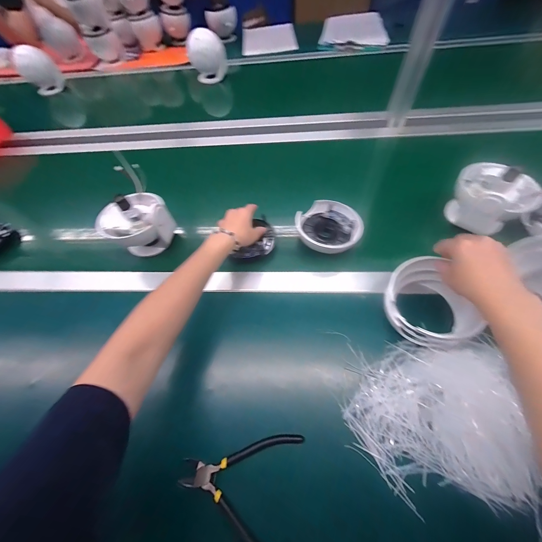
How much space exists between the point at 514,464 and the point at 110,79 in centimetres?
161.2

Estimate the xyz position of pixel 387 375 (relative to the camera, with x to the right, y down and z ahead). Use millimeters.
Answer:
(164, 147, 341)

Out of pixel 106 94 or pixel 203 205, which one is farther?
pixel 106 94

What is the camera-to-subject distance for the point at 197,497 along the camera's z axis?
322 mm

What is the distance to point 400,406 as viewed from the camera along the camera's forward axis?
1.050 ft

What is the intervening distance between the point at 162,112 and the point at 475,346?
1.596 metres

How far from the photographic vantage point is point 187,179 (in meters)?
0.834

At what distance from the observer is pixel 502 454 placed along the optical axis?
292 mm

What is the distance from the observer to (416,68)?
1.749 feet

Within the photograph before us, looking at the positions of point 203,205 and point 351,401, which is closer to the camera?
point 351,401

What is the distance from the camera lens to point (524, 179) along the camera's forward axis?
423 mm

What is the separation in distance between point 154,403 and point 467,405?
0.430 metres

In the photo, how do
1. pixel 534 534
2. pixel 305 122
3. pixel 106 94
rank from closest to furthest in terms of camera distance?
pixel 534 534 < pixel 305 122 < pixel 106 94

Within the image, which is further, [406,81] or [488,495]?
[406,81]

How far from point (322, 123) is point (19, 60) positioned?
103.4 centimetres

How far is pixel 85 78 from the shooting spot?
0.940 meters

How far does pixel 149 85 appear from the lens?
1133 mm

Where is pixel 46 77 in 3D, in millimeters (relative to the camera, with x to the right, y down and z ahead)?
(-814, -701, 849)

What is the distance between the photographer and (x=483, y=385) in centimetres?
32.6

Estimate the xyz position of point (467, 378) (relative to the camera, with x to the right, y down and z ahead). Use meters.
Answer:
(0.268, 0.147, 0.329)

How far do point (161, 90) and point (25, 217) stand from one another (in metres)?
0.865

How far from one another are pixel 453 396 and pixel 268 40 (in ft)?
4.283

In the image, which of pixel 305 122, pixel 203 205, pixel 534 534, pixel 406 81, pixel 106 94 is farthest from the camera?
pixel 106 94
